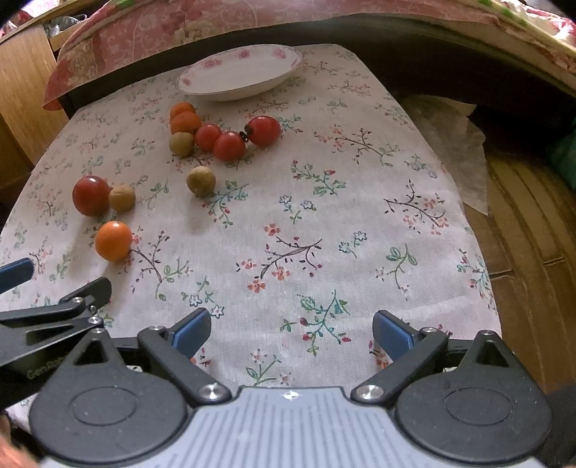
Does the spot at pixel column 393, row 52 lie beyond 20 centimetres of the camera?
yes
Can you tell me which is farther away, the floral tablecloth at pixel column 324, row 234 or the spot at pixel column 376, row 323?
The floral tablecloth at pixel column 324, row 234 is farther.
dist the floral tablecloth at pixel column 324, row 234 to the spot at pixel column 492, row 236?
Looks like 53.1 centimetres.
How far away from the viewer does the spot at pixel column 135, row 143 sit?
The spot at pixel column 135, row 143 sits about 28.5 centimetres away.
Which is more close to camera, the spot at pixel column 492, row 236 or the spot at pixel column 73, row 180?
The spot at pixel column 73, row 180 is in front.
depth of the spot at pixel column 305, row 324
Close to 16.3 centimetres.
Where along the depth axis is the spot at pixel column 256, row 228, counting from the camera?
20.2 centimetres from the camera.
